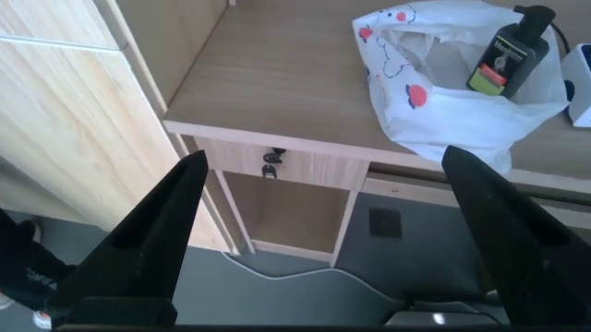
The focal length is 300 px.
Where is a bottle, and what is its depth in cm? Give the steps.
Pixel: (518, 49)
Edges: (495, 36), (533, 67)
Size in pixels = √((533 − 495)² + (67 − 36)²) = 49 px
Actual size ≈ 6.7 cm
Distance from the camera = focal length × actual size ÷ size in pixels = 300 × 6.7 ÷ 49 = 41.0 cm
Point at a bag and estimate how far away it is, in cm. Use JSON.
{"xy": [423, 40], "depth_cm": 53.9}
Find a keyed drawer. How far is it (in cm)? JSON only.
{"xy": [307, 167], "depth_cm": 52.2}
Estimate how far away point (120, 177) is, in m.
0.660
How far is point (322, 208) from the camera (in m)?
1.026
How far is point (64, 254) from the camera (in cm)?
113.5
